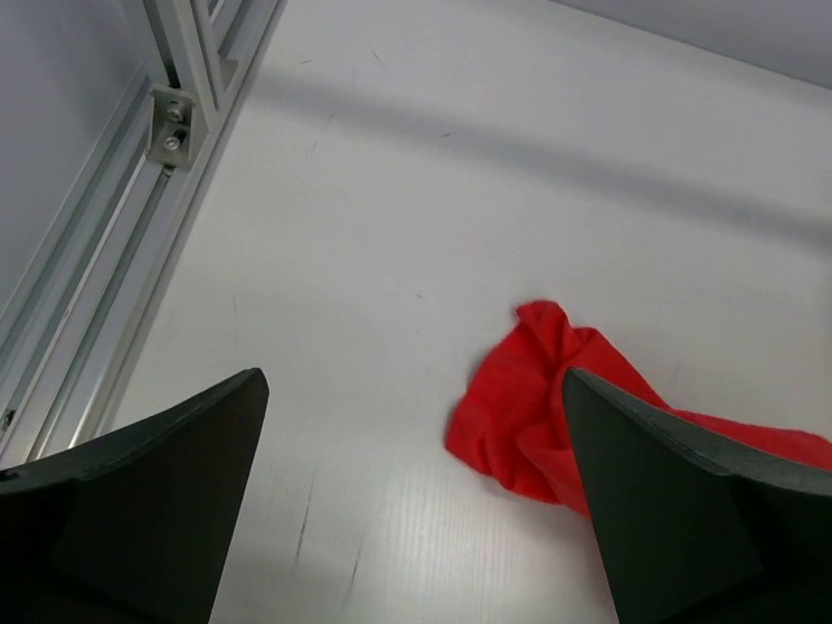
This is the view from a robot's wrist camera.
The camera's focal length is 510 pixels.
> Please say distance from gripper finger tip until the red garment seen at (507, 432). In centimeters, please. Leave out the unit.
26.7
